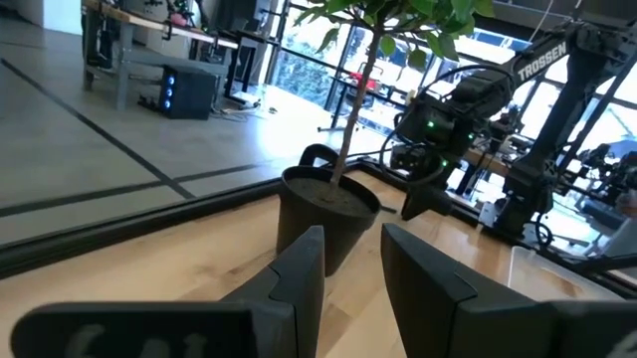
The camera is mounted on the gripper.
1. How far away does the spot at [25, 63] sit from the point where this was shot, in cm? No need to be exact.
about 332 centimeters
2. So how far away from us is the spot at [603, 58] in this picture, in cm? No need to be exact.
about 53 centimeters
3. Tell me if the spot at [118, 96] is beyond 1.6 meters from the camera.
yes
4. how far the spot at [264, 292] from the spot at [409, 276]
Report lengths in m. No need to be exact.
about 0.04 meters
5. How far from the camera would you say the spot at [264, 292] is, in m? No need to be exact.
about 0.06 meters
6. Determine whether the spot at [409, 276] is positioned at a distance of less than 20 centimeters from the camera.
yes
